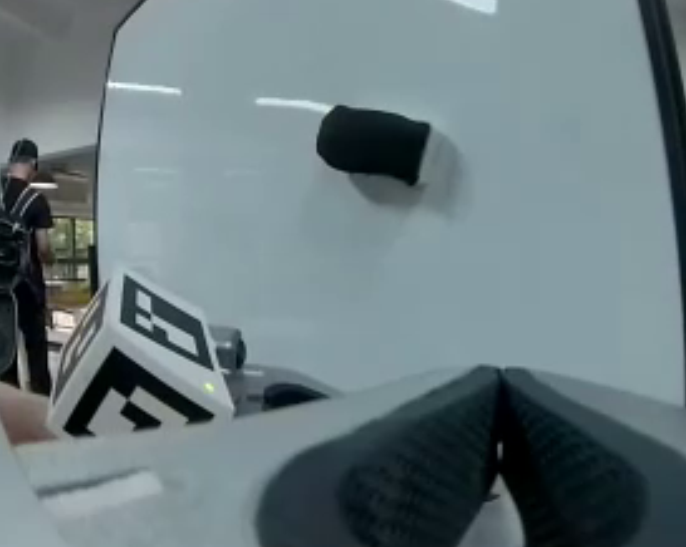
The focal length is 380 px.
- How far does the spot at pixel [234, 18] lie from the point of view of this shot, in centimeters?
- approximately 51.7 cm
- Can you tell how far the spot at pixel [177, 1] is from the camera, in centimeters?
- approximately 66.6 cm
- Need depth of the spot at pixel [544, 400] from the camera. Measure in centimeters.
- approximately 8.7 cm
- At what distance from the camera does the spot at pixel [581, 307] appear, in centimeters?
- approximately 24.5 cm
